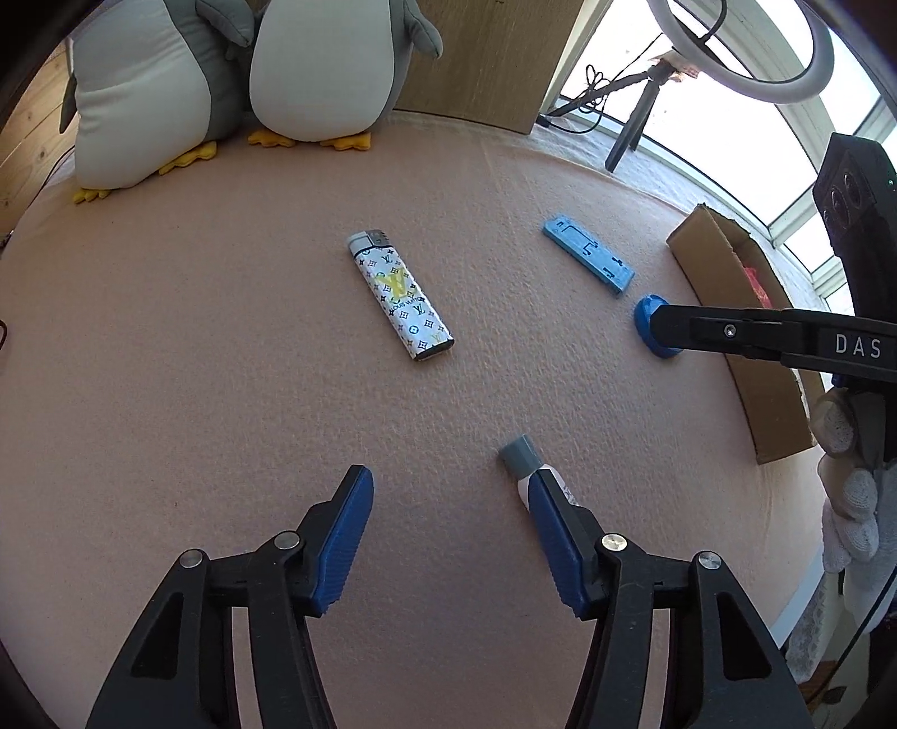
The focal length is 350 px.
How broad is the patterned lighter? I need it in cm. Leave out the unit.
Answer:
2.2
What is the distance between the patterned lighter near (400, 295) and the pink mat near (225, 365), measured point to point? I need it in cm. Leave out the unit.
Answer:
9.1
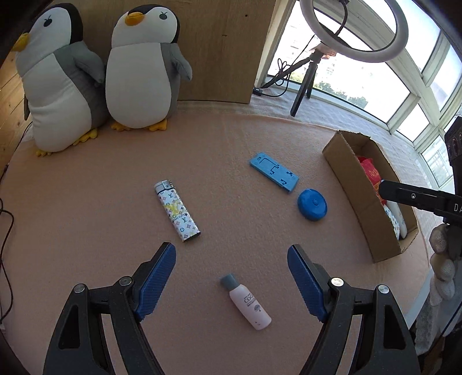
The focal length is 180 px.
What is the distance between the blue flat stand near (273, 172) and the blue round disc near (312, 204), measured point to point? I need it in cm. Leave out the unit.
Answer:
7.5
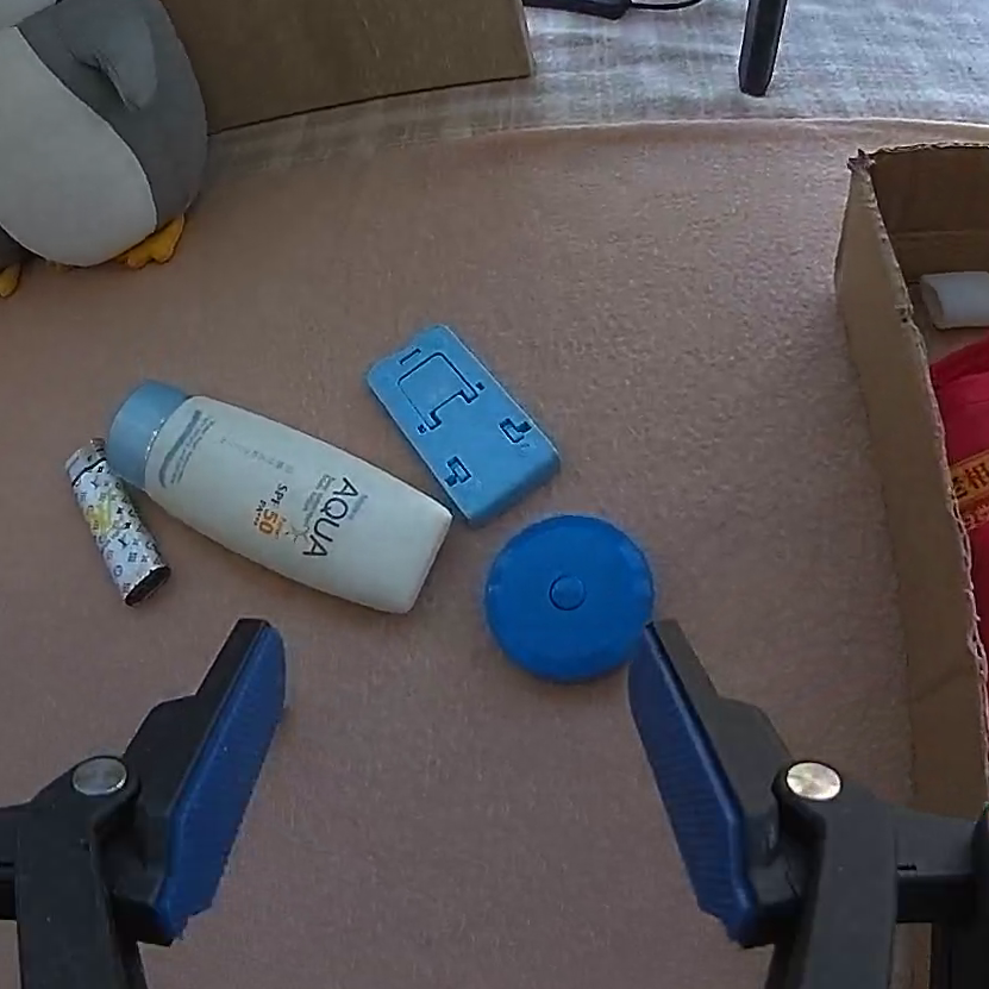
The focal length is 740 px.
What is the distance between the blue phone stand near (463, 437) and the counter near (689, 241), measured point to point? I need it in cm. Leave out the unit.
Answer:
11.7
